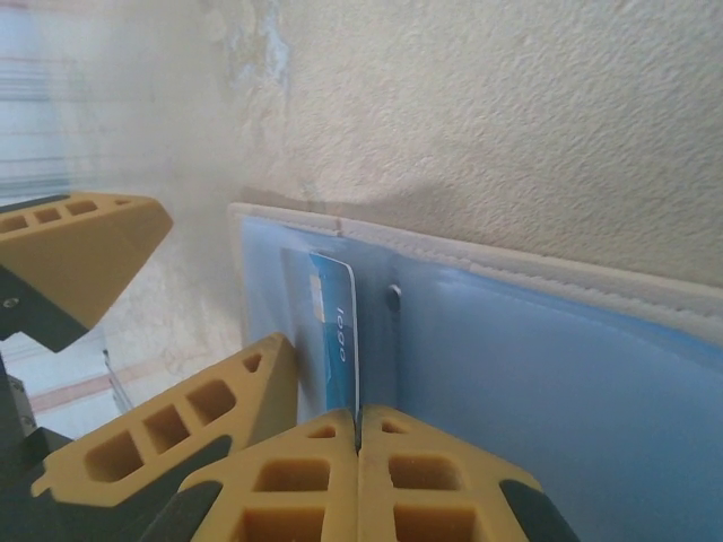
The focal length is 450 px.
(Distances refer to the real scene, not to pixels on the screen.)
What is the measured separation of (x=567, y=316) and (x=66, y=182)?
2.178 ft

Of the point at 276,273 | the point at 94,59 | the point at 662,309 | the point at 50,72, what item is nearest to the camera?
the point at 662,309

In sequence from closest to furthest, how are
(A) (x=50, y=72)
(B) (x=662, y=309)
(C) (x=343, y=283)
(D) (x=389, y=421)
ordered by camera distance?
1. (B) (x=662, y=309)
2. (D) (x=389, y=421)
3. (C) (x=343, y=283)
4. (A) (x=50, y=72)

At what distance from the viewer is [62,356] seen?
0.633 metres

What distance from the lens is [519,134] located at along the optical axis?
74mm

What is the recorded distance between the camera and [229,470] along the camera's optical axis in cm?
6.6

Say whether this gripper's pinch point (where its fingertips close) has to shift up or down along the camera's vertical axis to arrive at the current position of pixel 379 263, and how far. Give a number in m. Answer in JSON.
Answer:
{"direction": "up", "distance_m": 0.035}

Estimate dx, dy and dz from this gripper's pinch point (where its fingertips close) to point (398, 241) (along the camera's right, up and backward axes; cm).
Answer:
(0.8, 4.0, -0.8)

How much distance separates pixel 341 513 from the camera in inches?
2.21

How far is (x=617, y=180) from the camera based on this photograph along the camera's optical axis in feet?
0.209

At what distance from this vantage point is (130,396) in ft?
1.774

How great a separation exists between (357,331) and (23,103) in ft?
2.076

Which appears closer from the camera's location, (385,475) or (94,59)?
(385,475)

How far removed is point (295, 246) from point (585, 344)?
86 mm

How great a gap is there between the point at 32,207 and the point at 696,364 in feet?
0.696

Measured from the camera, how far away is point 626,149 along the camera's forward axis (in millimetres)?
62

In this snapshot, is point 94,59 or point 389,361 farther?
point 94,59

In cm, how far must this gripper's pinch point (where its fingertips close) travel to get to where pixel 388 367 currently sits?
2.0

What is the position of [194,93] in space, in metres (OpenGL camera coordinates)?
(-0.066, 0.070, -0.177)

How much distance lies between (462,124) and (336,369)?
0.221 ft

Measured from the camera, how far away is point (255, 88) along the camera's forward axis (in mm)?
139

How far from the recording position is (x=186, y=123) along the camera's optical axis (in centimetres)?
19.1

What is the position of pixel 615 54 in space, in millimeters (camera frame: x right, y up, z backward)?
(35, 29, -60)

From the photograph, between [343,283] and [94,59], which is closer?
[343,283]

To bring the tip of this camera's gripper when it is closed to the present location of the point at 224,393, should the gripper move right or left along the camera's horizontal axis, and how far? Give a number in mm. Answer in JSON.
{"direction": "left", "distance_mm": 36}

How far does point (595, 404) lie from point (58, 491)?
0.340 feet

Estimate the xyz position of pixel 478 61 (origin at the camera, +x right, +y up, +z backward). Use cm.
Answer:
(2.1, 3.6, -7.7)
